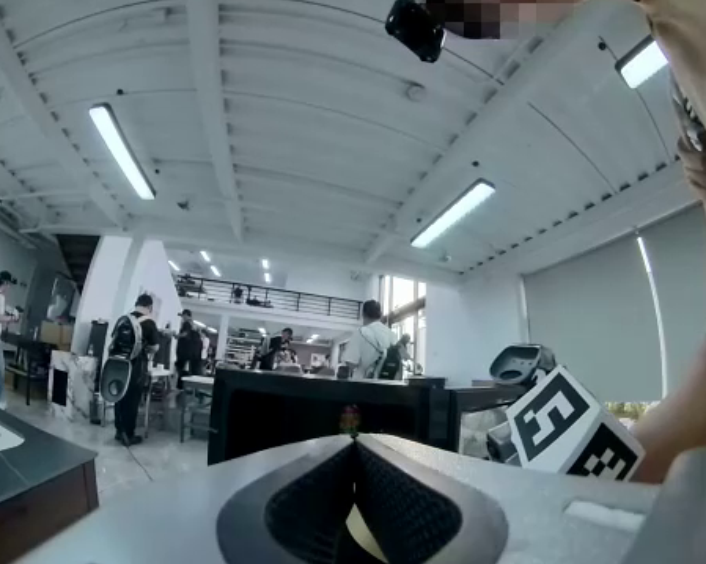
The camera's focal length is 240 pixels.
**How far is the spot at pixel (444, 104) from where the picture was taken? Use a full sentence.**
The photo places the spot at pixel (444, 104) at a depth of 1.55 metres.

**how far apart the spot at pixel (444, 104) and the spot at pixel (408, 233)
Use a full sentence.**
Between the spot at pixel (444, 104) and the spot at pixel (408, 233), the distance is 1.83 metres.

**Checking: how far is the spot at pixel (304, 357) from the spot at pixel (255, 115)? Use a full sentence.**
distance from the spot at pixel (304, 357) to the spot at pixel (255, 115) is roughly 3.95 metres

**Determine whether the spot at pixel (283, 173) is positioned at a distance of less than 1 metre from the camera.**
No.

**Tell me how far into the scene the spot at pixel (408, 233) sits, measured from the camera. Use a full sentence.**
The depth of the spot at pixel (408, 233) is 3.25 metres.

